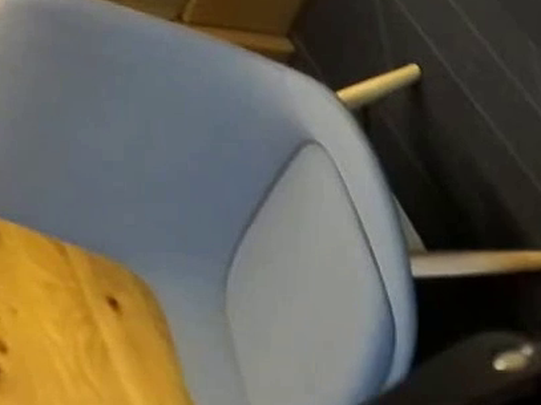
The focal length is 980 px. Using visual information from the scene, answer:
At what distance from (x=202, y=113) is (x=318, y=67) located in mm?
630

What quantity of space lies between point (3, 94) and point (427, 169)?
749 mm

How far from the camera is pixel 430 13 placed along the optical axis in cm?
179.2

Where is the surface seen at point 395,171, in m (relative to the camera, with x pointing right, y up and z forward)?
(0.242, 0.060, 1.900)

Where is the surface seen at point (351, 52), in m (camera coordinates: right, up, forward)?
(0.164, 0.304, 1.985)

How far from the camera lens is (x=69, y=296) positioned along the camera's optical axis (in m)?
1.783

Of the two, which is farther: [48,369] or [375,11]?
[375,11]

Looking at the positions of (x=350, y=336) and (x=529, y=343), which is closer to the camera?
(x=529, y=343)

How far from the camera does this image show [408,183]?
1874 millimetres

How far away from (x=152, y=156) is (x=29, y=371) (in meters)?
0.405

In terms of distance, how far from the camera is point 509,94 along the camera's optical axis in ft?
5.424

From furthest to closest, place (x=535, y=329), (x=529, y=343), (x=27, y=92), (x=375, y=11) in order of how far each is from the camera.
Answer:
(x=375, y=11), (x=535, y=329), (x=27, y=92), (x=529, y=343)

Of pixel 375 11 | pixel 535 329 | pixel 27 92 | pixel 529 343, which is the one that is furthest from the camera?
pixel 375 11

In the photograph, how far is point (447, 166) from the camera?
5.854 ft

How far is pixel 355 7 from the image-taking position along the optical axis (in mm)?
1961

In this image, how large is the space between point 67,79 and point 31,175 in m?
0.161

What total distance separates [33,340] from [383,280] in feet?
1.939

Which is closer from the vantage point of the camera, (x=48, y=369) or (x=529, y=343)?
(x=529, y=343)

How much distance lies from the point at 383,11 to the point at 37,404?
0.927m

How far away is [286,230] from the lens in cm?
155.4

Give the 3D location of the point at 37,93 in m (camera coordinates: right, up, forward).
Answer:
(-0.314, 0.153, 1.474)

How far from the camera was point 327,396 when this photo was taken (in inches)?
59.35

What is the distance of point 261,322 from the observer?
1.608m
